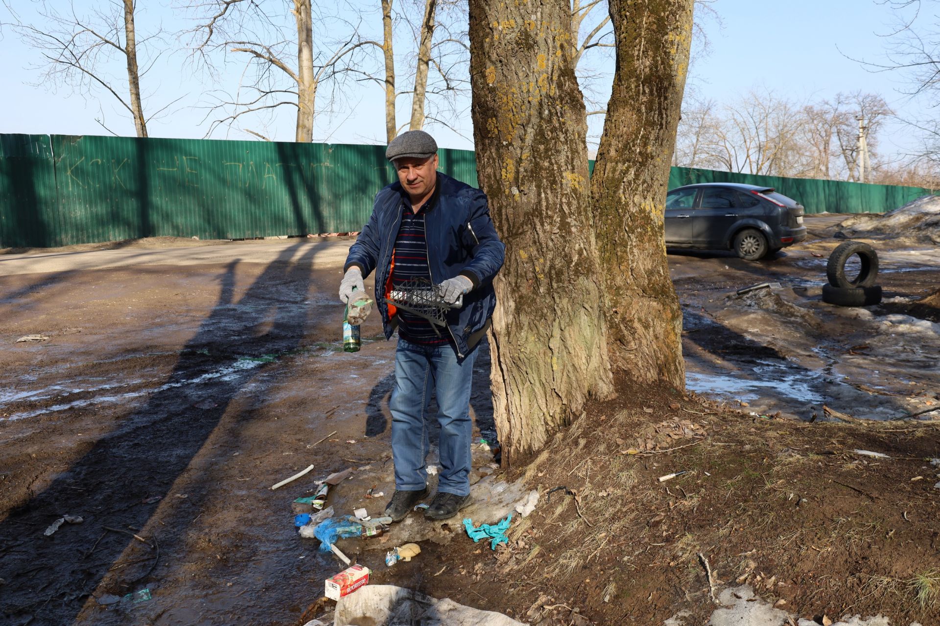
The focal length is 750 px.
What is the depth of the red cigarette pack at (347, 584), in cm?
310.0
